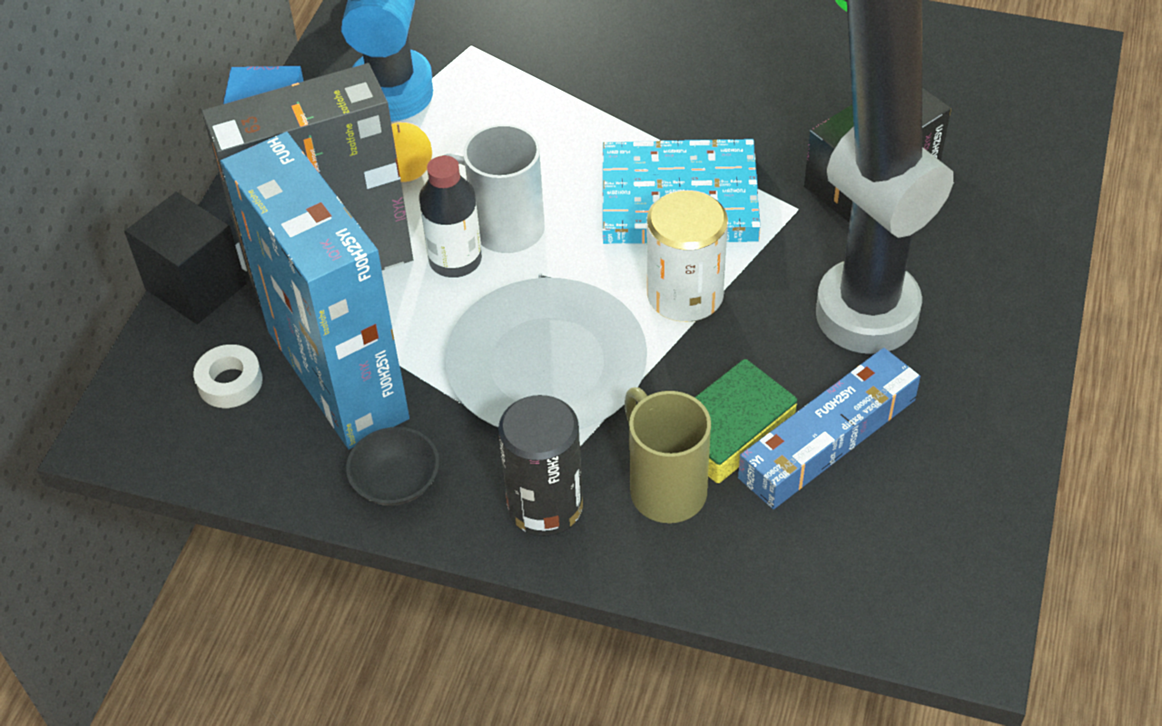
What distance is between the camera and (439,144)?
1.715m

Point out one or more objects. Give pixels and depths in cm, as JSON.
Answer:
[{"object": "bowl", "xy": [392, 466], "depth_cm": 145.7}]

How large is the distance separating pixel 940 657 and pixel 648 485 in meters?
0.276

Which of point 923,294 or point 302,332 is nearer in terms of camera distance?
point 302,332

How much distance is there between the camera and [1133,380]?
231.5 cm

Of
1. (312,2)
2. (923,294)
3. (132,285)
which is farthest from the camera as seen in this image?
(312,2)

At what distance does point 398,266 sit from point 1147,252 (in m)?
1.344

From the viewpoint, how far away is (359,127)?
1458 millimetres

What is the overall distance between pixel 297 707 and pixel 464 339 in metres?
0.720

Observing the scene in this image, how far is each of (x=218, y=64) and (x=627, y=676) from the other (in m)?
0.909

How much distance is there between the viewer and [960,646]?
1.333 meters

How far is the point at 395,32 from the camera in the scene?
1.647 m

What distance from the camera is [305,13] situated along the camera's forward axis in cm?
287.3

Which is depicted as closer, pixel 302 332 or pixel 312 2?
pixel 302 332

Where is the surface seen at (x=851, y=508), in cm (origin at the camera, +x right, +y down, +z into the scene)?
(23.5, 12.7, 141.9)

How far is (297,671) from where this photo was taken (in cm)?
206.8

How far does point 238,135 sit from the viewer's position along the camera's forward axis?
1.427m

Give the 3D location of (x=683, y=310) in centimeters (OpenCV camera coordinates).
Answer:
(9.6, -4.9, 153.7)
